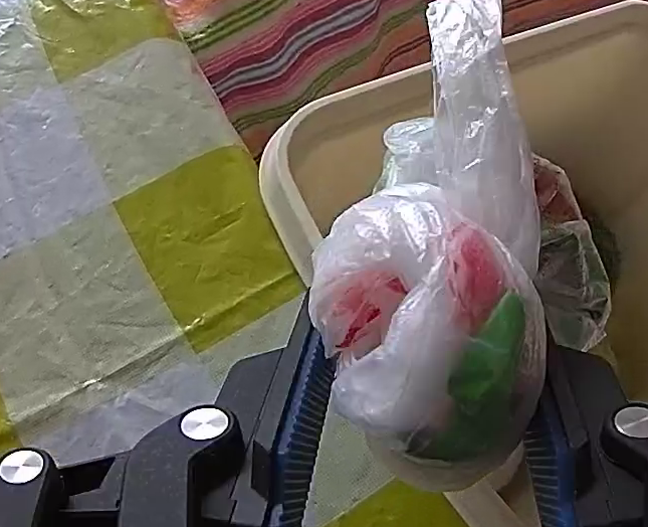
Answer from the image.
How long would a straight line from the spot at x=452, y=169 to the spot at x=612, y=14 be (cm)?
approx 20.2 centimetres
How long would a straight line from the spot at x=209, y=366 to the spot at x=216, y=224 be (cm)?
approx 4.3 centimetres
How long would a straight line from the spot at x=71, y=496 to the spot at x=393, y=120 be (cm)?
approx 16.6 centimetres
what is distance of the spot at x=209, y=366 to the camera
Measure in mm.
Its depth is about 165 millimetres.
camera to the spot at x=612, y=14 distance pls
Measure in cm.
23.6 centimetres.
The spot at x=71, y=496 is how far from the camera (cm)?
That's 7.7 centimetres.
